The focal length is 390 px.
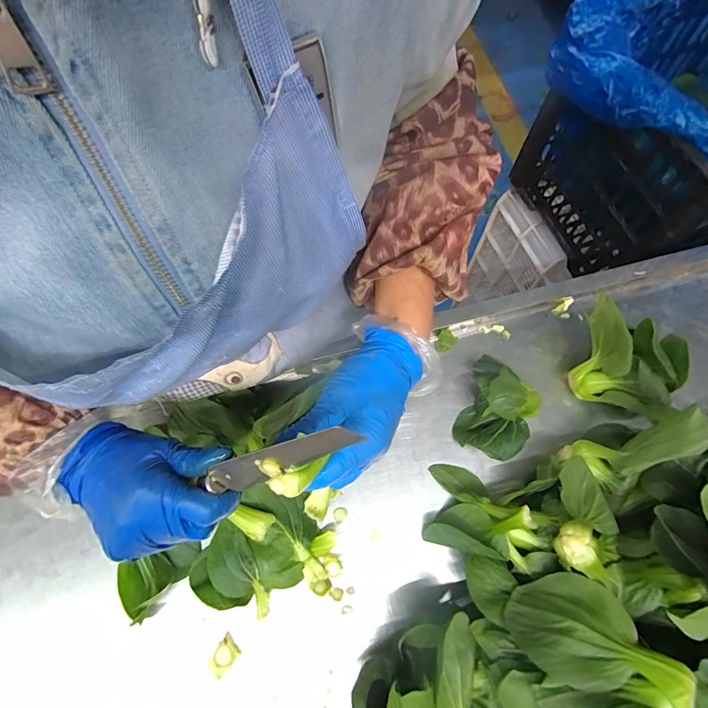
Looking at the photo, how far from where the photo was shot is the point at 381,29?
0.173 meters

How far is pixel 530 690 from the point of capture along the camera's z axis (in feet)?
0.831

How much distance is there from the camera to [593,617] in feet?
0.877

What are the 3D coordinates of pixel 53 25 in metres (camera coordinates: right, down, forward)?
(-0.092, -0.101, 0.119)

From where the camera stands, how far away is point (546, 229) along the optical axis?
0.753 m

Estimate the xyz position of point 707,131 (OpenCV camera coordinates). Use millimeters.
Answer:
(396, -250, 436)

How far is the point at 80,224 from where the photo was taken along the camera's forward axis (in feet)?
0.538

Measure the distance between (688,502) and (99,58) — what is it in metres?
0.427

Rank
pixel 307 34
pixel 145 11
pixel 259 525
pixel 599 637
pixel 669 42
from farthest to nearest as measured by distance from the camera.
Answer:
pixel 669 42, pixel 259 525, pixel 599 637, pixel 307 34, pixel 145 11

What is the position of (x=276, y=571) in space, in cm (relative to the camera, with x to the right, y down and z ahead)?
(-7.1, 19.8, 35.4)

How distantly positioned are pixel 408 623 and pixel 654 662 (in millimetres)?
181

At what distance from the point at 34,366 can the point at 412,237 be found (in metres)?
0.250

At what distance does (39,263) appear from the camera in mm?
168

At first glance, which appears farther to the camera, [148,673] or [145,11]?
[148,673]

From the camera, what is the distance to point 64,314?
18.5cm

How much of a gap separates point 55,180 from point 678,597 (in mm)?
447

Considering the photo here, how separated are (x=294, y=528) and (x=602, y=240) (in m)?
0.674

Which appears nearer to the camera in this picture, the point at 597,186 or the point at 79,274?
the point at 79,274

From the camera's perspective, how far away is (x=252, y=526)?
35.9cm

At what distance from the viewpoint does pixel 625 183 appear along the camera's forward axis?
565 millimetres

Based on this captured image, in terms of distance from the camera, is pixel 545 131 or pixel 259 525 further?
pixel 545 131

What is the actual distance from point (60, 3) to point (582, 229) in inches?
30.45

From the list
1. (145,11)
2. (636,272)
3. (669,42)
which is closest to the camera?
(145,11)
